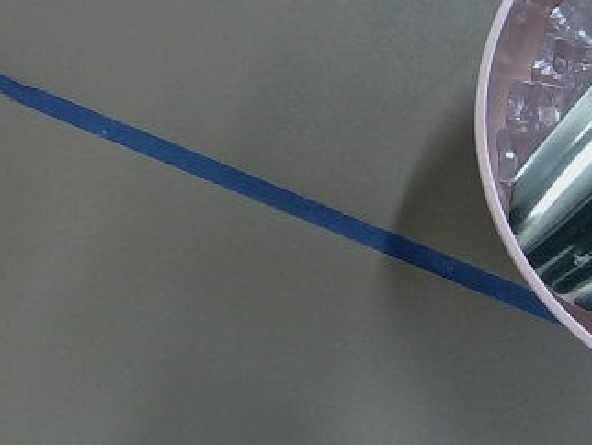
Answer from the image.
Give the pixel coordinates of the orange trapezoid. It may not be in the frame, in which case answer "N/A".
N/A

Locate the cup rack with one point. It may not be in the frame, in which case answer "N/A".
N/A

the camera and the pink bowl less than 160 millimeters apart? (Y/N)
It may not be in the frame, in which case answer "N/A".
N

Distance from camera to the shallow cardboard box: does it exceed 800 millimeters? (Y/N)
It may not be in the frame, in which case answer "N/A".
N/A

